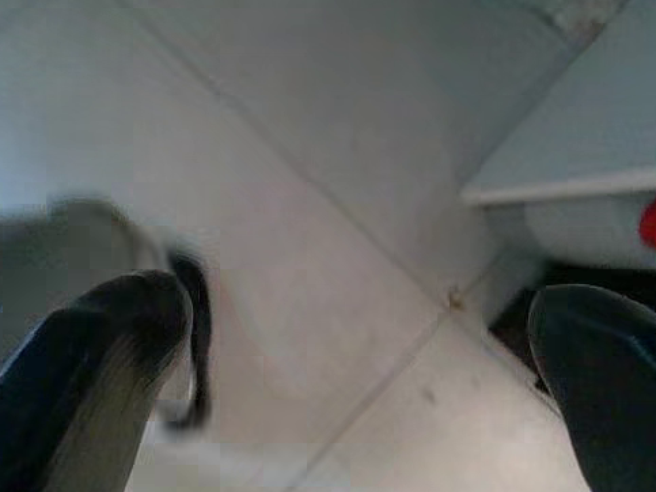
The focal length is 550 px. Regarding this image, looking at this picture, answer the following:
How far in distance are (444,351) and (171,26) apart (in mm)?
487

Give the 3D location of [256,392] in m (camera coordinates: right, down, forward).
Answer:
(-0.083, 0.168, 0.629)

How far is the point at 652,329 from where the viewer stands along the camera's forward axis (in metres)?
0.074

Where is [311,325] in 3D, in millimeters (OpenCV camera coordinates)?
(-19, 92, 636)

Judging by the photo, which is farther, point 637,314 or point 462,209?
point 462,209

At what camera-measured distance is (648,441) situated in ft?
0.233

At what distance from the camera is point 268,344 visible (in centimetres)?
62.9

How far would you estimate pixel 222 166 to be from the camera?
0.612 meters

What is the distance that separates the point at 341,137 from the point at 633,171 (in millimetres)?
325

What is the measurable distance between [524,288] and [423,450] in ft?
0.750

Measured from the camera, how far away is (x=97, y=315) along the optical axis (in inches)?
2.86

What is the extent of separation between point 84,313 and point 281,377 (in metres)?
0.578

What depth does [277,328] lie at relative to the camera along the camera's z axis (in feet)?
2.067

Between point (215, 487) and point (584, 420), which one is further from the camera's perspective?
point (215, 487)

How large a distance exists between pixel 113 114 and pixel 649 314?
0.607 meters

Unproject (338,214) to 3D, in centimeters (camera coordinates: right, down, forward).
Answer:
(1.2, -3.7, 63.4)

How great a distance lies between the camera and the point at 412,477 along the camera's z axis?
667mm

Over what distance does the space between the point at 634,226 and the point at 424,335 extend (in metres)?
0.276

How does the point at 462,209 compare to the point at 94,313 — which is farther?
the point at 462,209

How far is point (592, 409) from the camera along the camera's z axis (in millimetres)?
83

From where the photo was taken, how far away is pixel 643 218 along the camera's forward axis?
441 millimetres
